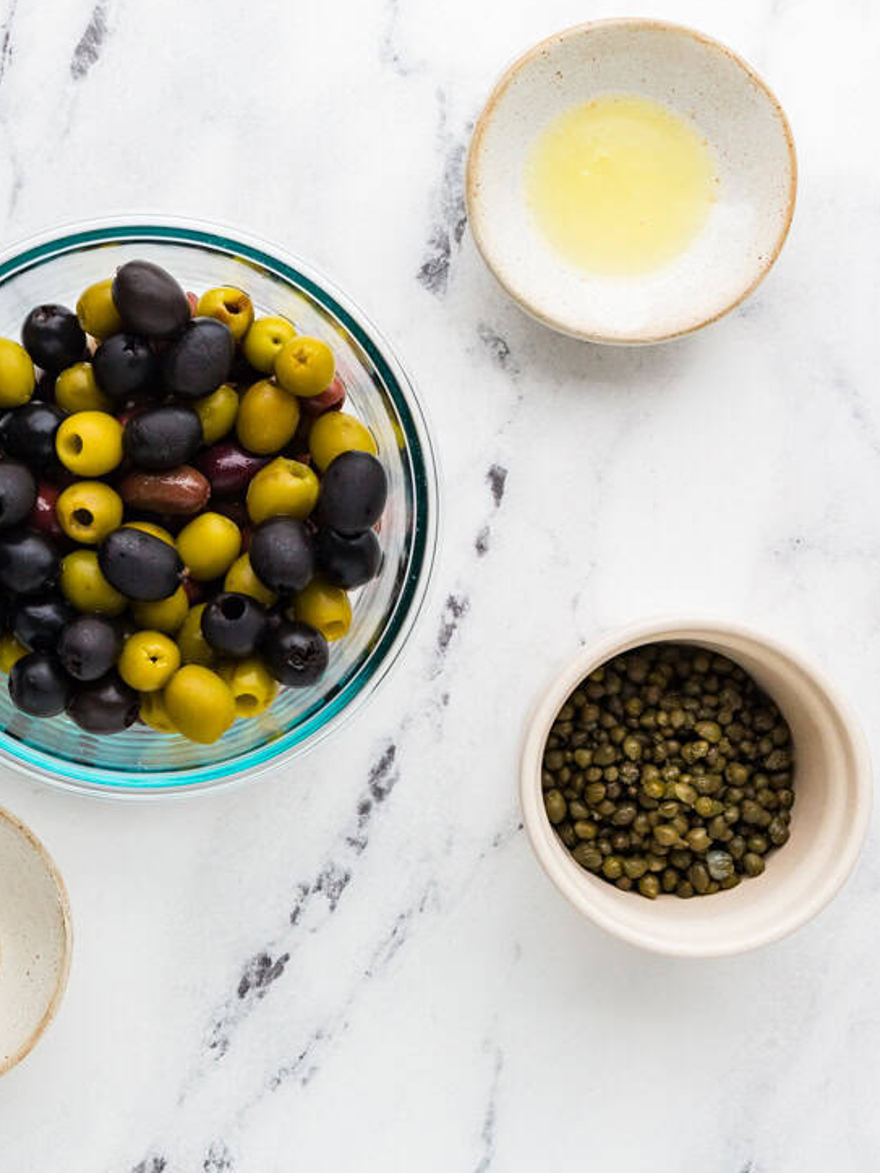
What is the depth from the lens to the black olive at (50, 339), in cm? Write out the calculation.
Edge pixels: (54, 304), (54, 374)
Physical size parallel to the image plane ≈ 2.1 cm
Apparent size = 374 − 304 = 70 px
Focal length ≈ 2630 px
Distance = focal length × physical size ÷ apparent size = 2630 × 2.1 ÷ 70 = 78.9 cm
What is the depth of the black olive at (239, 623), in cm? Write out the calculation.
Edge pixels: (234, 592), (234, 662)
Physical size parallel to the image plane ≈ 2.0 cm
Apparent size = 662 − 592 = 70 px
Distance = focal length × physical size ÷ apparent size = 2630 × 2.0 ÷ 70 = 75.1 cm
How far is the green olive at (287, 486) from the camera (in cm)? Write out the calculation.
Edge pixels: (246, 491), (319, 491)
Physical size parallel to the image plane ≈ 2.1 cm
Apparent size = 319 − 246 = 73 px
Distance = focal length × physical size ÷ apparent size = 2630 × 2.1 ÷ 73 = 75.7 cm
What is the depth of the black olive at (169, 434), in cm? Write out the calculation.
Edge pixels: (123, 440), (206, 441)
Physical size parallel to the image plane ≈ 2.4 cm
Apparent size = √((206 − 123)² + (441 − 440)²) = 83 px
Distance = focal length × physical size ÷ apparent size = 2630 × 2.4 ÷ 83 = 76.0 cm
